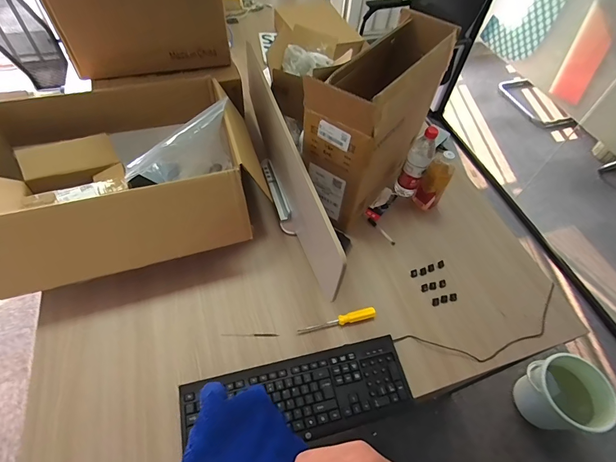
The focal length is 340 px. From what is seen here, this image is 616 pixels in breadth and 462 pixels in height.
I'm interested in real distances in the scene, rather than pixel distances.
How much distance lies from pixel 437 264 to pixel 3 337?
1695 mm

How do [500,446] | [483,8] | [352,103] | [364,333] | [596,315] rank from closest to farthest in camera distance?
[352,103], [364,333], [500,446], [596,315], [483,8]

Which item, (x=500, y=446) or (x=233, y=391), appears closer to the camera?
(x=233, y=391)

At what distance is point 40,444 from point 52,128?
70.2cm

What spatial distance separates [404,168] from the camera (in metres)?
0.966

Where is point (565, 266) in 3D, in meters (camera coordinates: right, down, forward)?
(1.420, 0.197, 1.890)

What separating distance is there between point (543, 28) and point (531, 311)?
5.302ft

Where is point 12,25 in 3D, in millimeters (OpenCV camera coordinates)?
(-1704, -1184, 1982)

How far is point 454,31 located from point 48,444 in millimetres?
1169

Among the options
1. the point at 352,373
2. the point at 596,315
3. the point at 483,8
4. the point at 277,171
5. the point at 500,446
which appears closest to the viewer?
the point at 352,373

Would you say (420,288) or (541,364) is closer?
(420,288)

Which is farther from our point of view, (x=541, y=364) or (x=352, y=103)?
(x=541, y=364)

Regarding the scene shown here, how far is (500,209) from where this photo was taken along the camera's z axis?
7.022 ft

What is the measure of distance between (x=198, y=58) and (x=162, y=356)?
0.772 meters

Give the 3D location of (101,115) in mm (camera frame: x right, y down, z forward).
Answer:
(-538, -301, 895)

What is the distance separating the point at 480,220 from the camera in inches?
40.03

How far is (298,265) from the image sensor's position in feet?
2.834

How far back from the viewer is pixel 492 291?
866 mm

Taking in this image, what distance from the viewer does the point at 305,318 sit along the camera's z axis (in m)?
0.793

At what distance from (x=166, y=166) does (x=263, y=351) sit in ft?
1.463

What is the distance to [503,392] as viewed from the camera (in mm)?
1433

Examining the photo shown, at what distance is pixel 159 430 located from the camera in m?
0.644

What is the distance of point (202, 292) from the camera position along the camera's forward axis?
2.604ft
